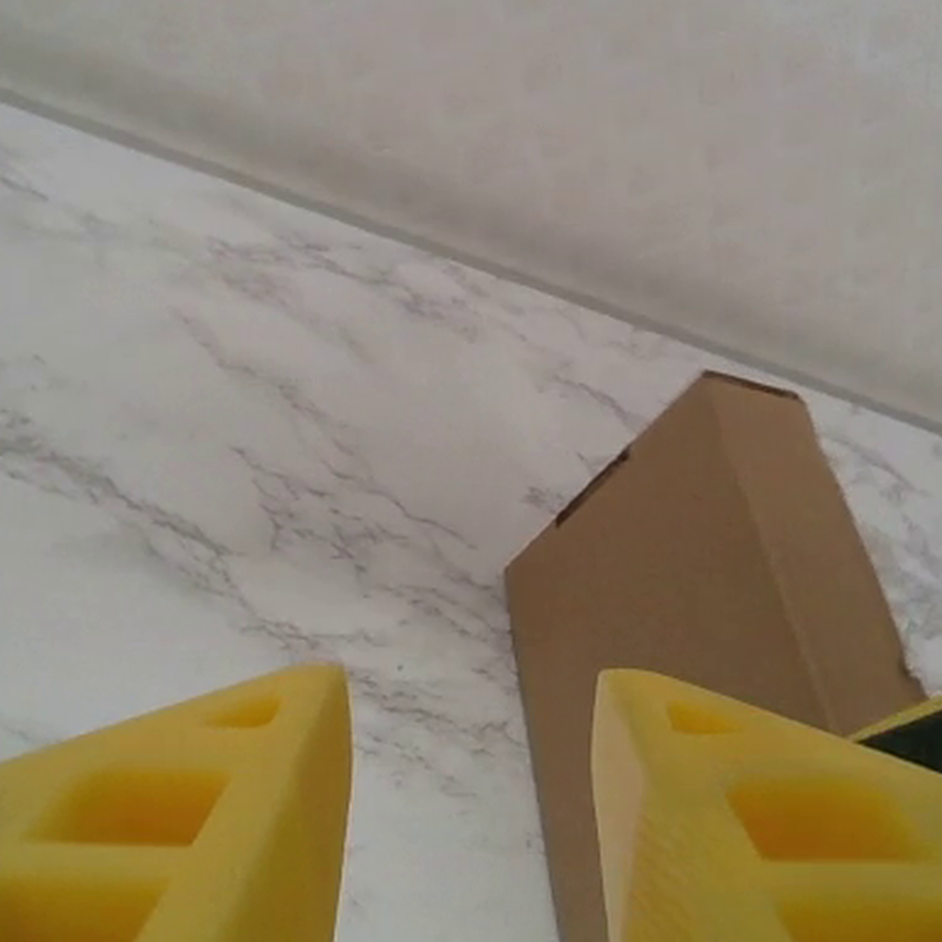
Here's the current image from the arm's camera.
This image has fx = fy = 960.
> Would the gripper have to move left or right to meet the box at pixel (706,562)? Use a full sentence.
To line up with the box, the gripper must shift right.
> How far past the fingertips, in the pointing direction, is the box? Use a full sentence.
Measured along the approach axis, the fingertips are short of the box by 0.199 m.
